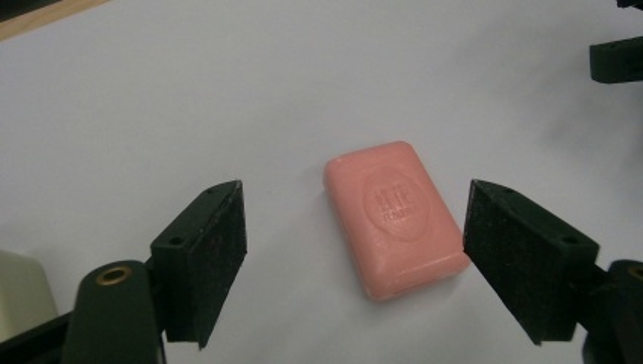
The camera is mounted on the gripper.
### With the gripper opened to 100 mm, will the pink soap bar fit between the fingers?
Yes

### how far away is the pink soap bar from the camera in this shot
Roughly 156 mm

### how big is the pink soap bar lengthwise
Roughly 74 mm

